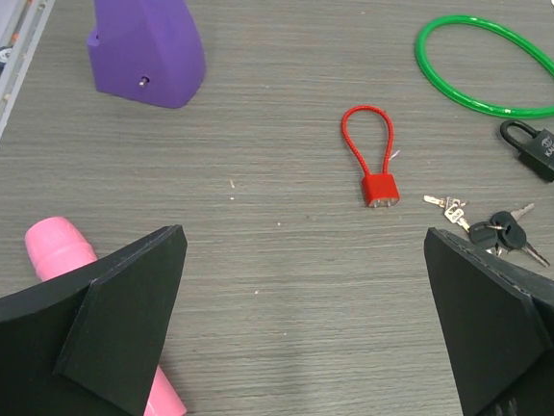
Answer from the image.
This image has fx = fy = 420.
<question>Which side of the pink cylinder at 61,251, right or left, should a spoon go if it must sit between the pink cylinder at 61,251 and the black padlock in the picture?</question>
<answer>right</answer>
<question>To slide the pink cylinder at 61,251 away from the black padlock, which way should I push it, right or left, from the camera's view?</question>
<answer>left</answer>
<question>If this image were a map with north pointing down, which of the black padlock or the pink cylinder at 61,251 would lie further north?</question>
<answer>the pink cylinder</answer>
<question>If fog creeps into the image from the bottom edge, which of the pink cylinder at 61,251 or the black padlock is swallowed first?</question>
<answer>the pink cylinder</answer>
